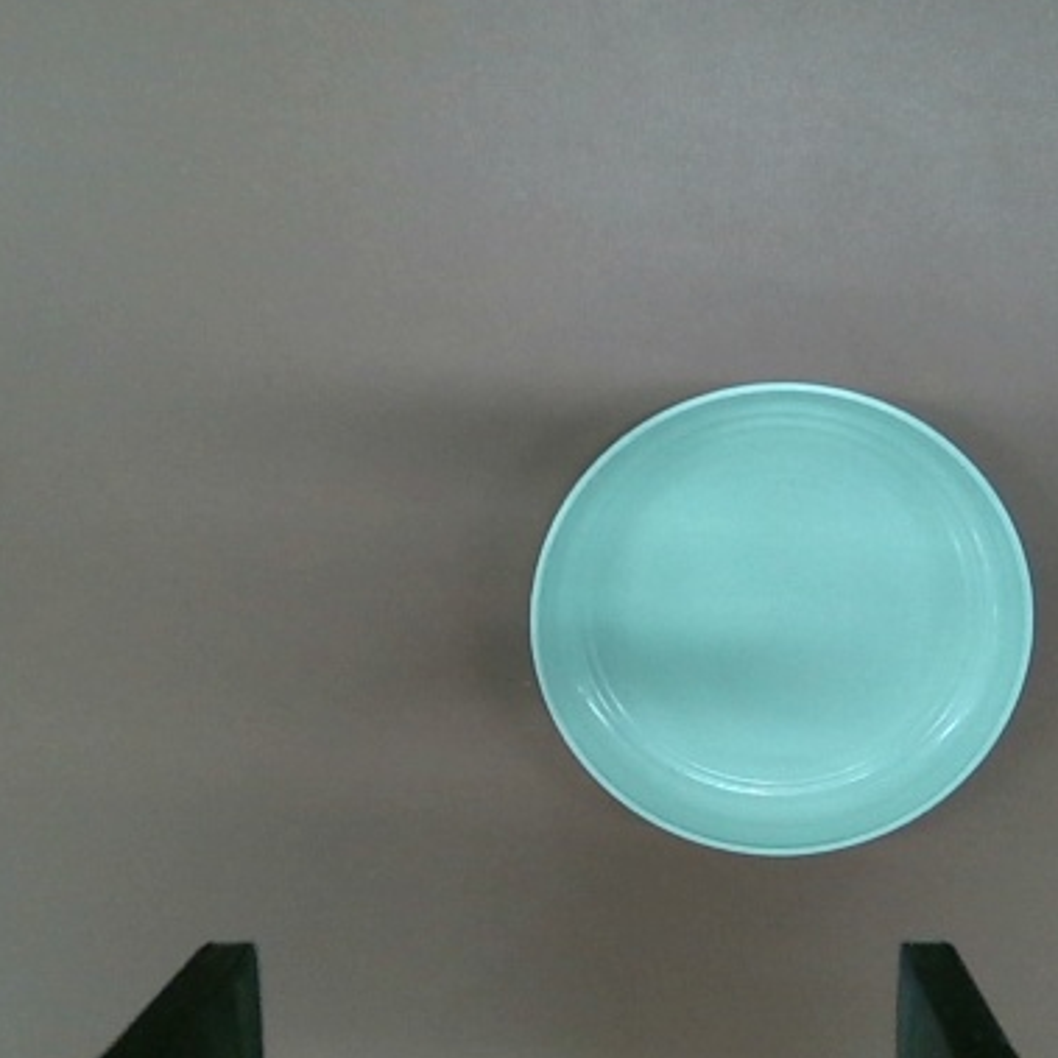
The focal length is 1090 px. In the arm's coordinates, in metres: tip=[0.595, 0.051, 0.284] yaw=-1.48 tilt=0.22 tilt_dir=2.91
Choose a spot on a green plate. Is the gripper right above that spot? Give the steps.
Green plate: at (783, 601)
Where the gripper would land: (675, 501)
Error right in the image ~ 0.043 m
Error up in the image ~ -0.042 m
Image right, in the arm's axes = (cos(yaw), sin(yaw)) = (cos(-1.48), sin(-1.48)) = (0.091, -0.996)
Image up, in the arm's axes = (-sin(yaw), cos(yaw)) = (0.996, 0.091)
Move = error right * image right + error up * image up = 0.043 * (0.091, -0.996) + (-0.042) * (0.996, 0.091) = (-0.038, -0.047) m
New position = tip + move = (0.595, 0.051) + (-0.038, -0.047) = (0.557, 0.004) m
Distance to move = sqrt((-0.038)**2 + (-0.047)**2) = 0.060 m
Lined up (within 0.02 m)? 0.060 >= 0.02, so no
